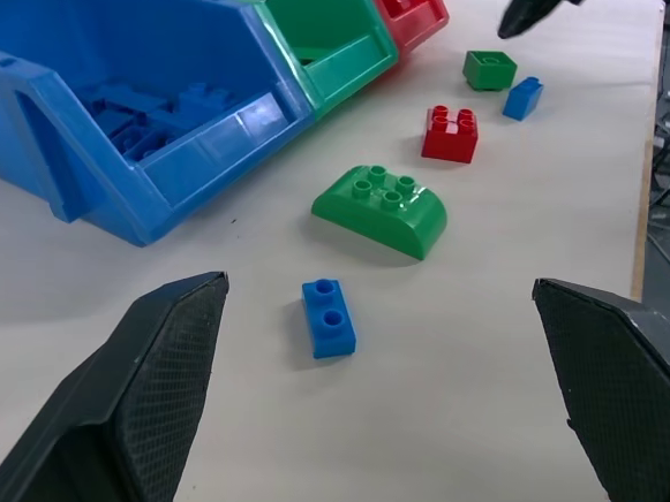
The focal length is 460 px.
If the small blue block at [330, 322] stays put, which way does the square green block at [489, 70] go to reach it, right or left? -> left
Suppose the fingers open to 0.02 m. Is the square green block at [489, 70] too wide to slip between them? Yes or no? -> Yes.
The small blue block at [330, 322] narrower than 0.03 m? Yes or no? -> Yes.
